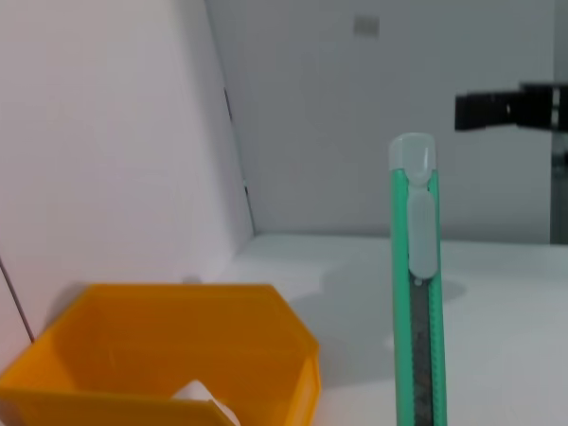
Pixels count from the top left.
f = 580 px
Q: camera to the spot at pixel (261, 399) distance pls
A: 521 mm.
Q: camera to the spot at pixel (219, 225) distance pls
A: 762 mm.
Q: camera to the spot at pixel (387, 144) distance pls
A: 734 mm.
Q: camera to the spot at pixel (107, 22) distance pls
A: 558 mm.
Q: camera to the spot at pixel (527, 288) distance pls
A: 633 mm.
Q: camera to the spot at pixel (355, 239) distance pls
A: 791 mm.
